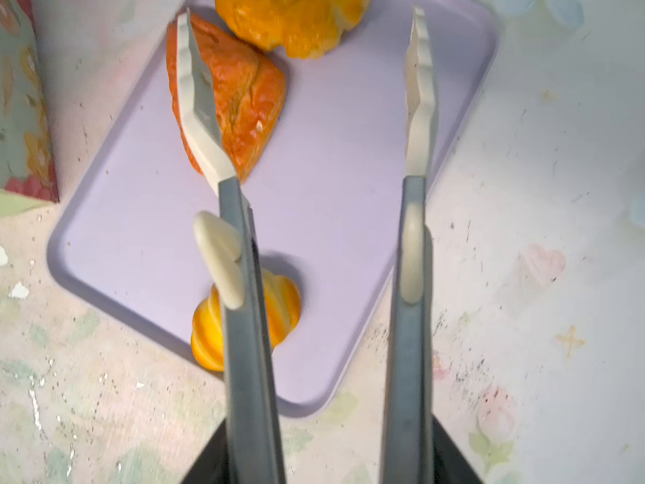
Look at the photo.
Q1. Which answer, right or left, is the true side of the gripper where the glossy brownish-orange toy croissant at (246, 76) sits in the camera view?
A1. Left.

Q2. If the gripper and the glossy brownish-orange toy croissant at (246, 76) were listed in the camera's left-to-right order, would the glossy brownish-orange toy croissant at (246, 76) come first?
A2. Yes.

